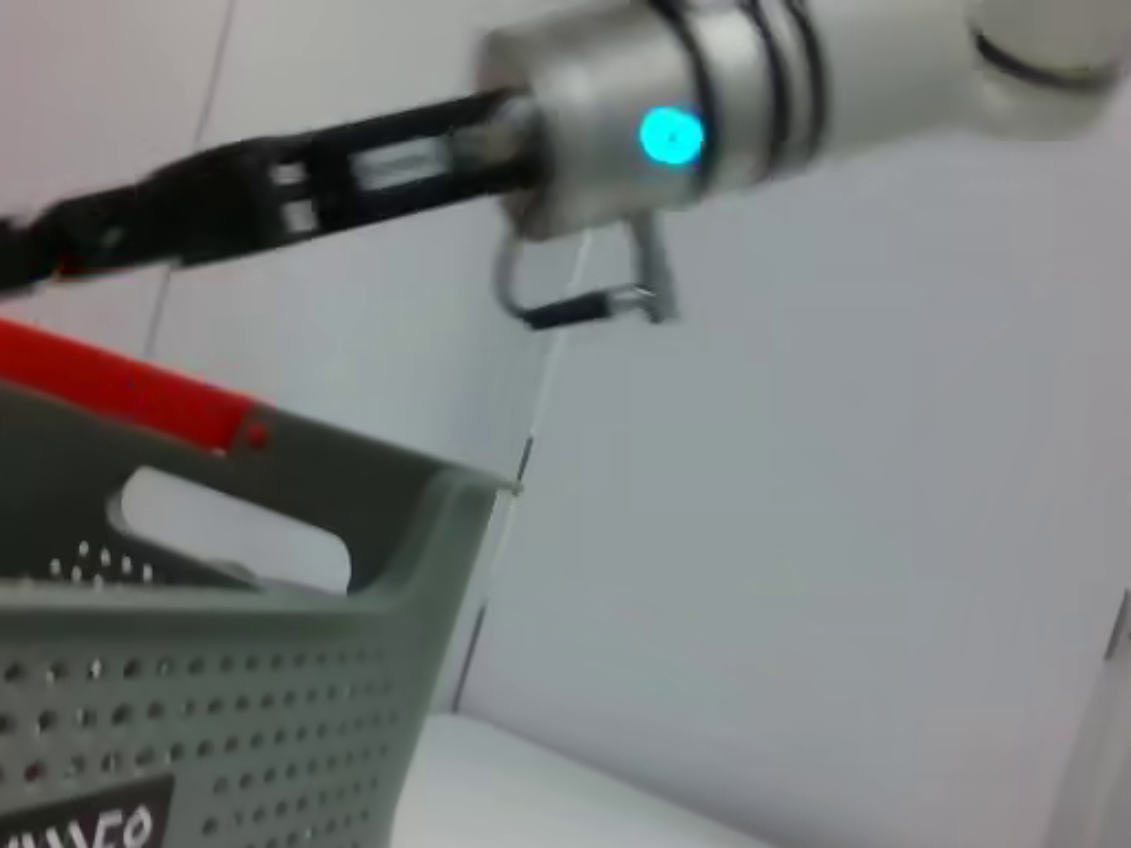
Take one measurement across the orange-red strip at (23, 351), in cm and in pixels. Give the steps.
Actual size ~ 2.3 cm
Edge pixels: (15, 385), (30, 327)
Size in the image = sqrt((30 - 15)**2 + (385 - 327)**2) = 60 px
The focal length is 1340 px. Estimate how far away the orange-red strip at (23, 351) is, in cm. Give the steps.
Depth = focal length * actual size / size in the image = 1340 * 2.3 / 60 = 51.4 cm
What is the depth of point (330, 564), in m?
0.812
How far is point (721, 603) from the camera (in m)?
0.902
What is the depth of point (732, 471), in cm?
89.8
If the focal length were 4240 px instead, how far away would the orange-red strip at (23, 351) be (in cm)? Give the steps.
Depth = focal length * actual size / size in the image = 4240 * 2.3 / 60 = 162.5 cm
